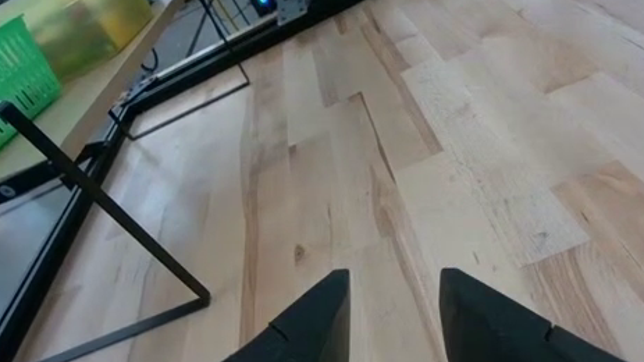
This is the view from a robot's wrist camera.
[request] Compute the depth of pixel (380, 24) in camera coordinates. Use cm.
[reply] approximately 59.4 cm
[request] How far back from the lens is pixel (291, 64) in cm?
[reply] approximately 62.9 cm
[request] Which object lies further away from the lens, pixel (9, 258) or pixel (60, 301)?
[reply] pixel (9, 258)
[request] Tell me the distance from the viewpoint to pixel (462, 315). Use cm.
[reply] approximately 8.5 cm
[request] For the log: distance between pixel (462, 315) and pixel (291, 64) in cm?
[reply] approximately 57.8 cm
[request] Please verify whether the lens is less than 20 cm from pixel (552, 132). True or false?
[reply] false
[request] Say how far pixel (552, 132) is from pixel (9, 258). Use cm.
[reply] approximately 56.1 cm
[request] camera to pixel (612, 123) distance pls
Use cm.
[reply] approximately 28.2 cm
